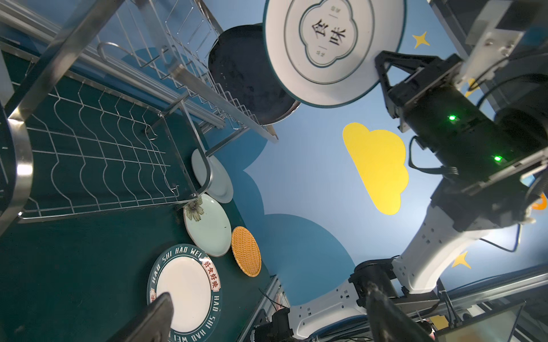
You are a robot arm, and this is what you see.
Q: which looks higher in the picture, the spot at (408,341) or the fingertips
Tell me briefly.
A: The fingertips are higher in the picture.
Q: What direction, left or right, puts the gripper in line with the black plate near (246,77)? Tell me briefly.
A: Should be left.
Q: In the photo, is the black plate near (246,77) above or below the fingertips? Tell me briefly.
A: The black plate near (246,77) appears above the fingertips in the photo.
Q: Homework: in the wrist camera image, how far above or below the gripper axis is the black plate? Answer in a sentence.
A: Moving 3.8 inches up aligns it.
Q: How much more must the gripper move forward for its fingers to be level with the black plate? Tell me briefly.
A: Looks like 14.1 inches.
